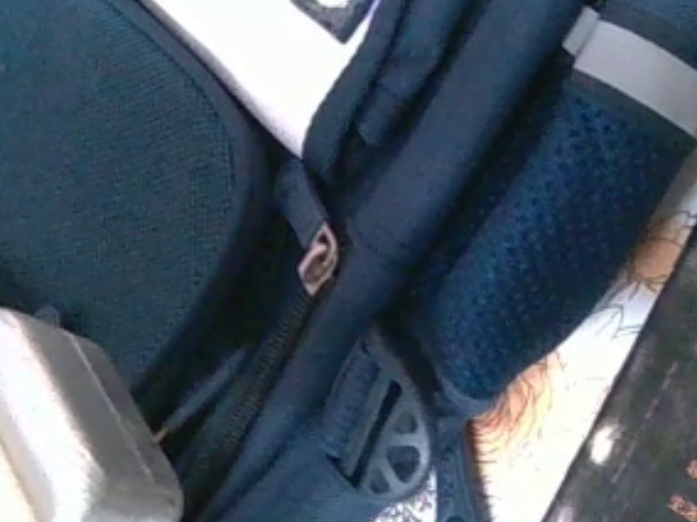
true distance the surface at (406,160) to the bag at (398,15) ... 1.4 inches
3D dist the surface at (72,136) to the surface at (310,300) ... 4.5 inches
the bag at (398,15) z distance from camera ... 8.6 inches
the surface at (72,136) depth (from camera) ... 11.7 inches
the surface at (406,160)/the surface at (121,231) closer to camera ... the surface at (406,160)
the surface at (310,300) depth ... 8.8 inches
